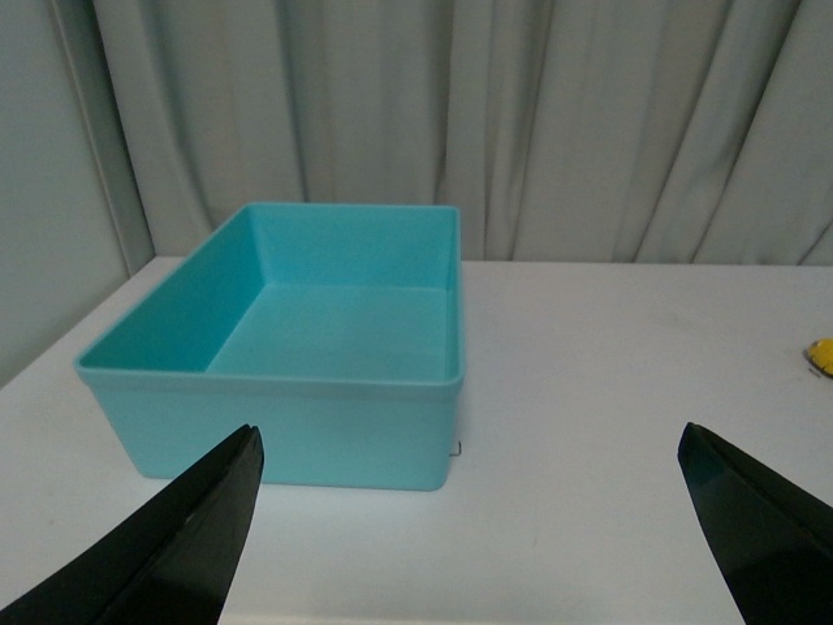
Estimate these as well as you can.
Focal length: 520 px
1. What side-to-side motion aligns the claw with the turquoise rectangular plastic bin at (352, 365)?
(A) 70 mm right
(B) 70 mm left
(B)
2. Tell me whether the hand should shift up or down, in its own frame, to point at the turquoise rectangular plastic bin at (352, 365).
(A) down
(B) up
(A)
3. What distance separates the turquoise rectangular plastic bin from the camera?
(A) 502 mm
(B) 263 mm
(A)
